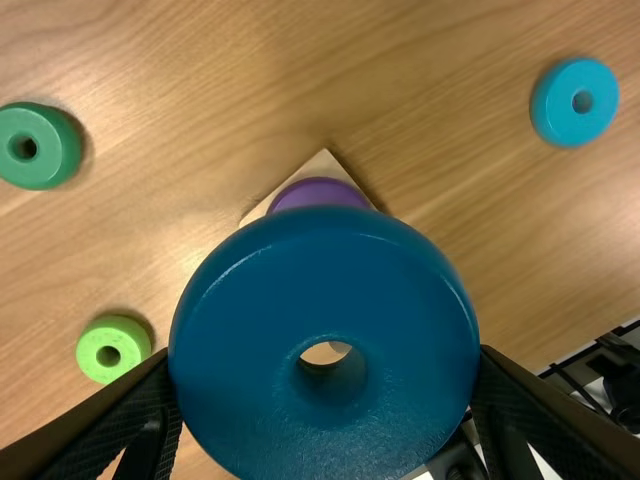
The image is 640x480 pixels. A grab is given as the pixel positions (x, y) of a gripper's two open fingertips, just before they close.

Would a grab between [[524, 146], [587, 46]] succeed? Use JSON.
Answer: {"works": true}

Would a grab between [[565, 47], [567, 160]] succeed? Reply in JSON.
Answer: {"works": true}

